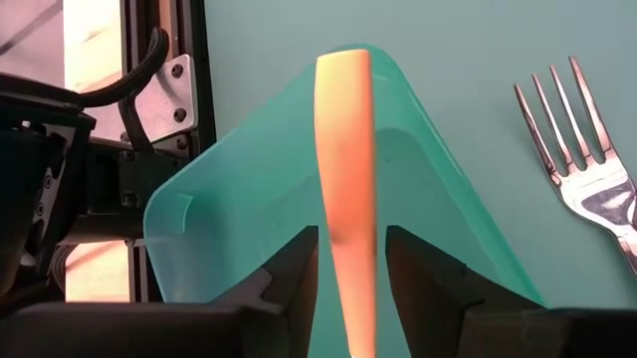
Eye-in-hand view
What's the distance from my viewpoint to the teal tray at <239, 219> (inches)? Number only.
8.3

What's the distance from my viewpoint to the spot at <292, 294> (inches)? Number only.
2.4

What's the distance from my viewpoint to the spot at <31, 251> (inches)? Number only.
4.7

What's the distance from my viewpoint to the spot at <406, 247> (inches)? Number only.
3.4

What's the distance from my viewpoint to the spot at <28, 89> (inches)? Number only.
4.9

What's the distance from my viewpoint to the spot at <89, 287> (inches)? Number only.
10.7

